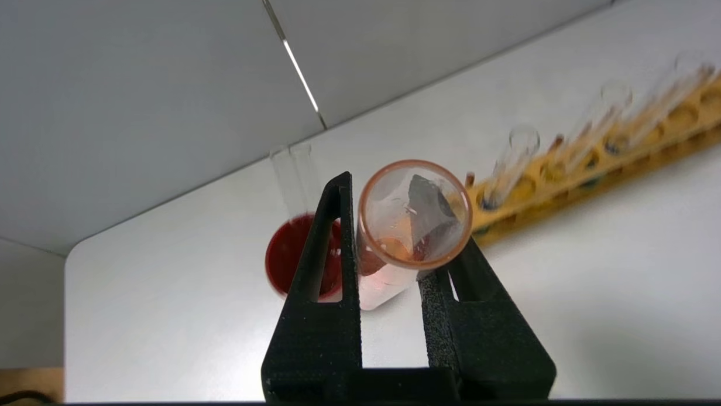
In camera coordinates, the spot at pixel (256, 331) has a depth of 411 mm.
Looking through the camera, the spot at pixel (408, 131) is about 471 mm away.
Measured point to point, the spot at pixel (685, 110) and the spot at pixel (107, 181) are 591 mm apart.
